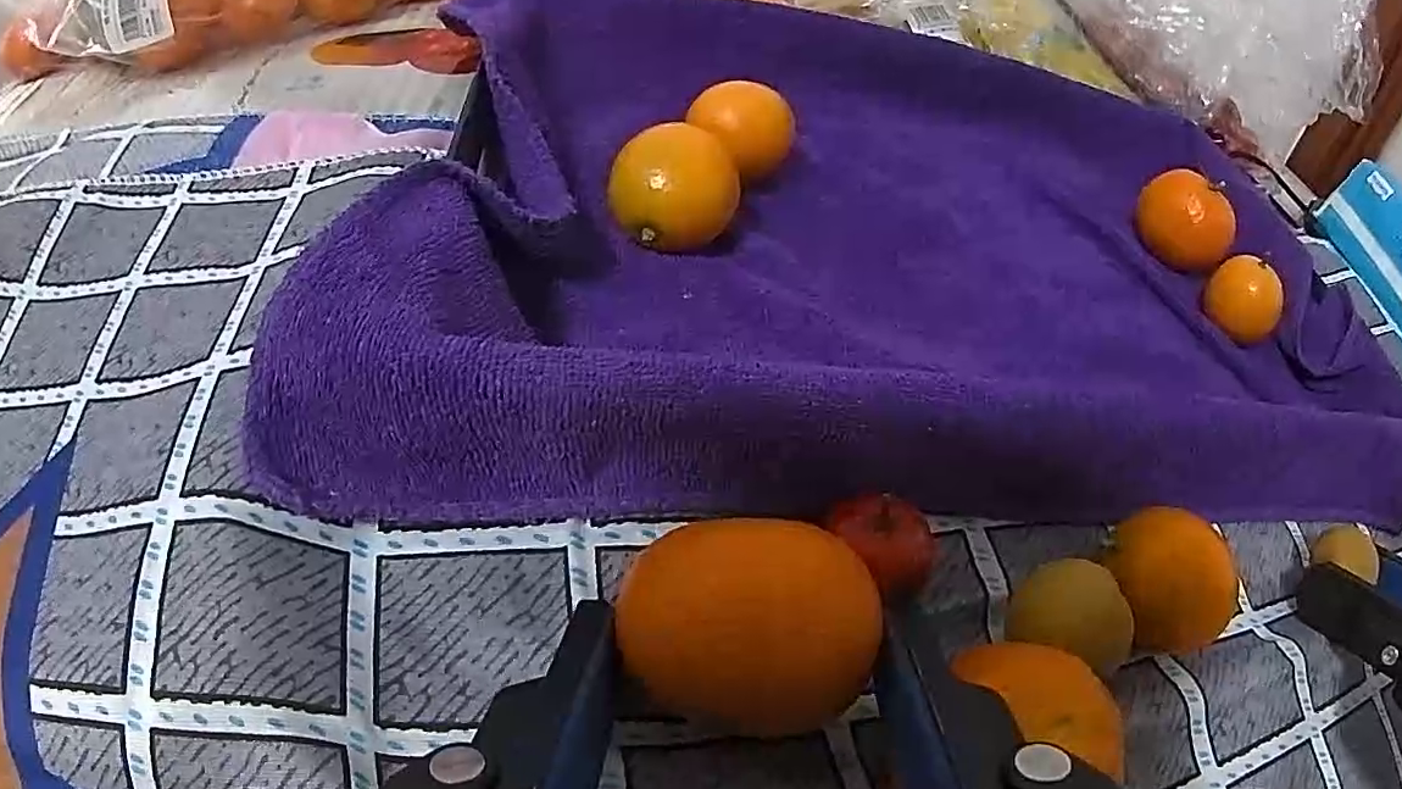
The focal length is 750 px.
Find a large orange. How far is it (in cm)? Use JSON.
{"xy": [747, 623], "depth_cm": 10.2}
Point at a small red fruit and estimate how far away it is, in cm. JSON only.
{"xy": [884, 542], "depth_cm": 13.3}
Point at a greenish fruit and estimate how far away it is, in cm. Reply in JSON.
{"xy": [1069, 618], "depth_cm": 12.9}
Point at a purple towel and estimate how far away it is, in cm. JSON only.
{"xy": [884, 315], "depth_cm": 19.8}
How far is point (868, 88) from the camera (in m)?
0.279
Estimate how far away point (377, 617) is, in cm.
11.8
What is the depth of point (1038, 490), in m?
0.156
